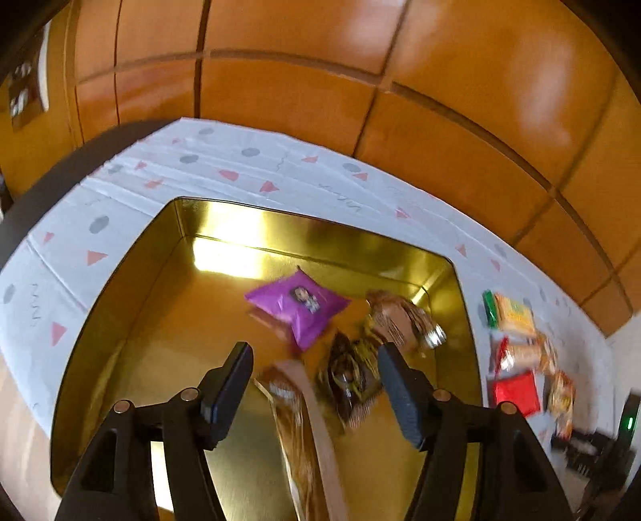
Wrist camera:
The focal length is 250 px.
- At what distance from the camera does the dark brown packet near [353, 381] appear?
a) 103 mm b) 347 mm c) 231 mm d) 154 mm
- d
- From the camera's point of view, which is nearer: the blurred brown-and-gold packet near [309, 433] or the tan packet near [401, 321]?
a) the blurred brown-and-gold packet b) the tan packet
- a
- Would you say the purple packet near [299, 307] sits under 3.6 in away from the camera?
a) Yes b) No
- b
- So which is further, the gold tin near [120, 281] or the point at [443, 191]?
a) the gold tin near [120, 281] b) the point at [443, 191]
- b
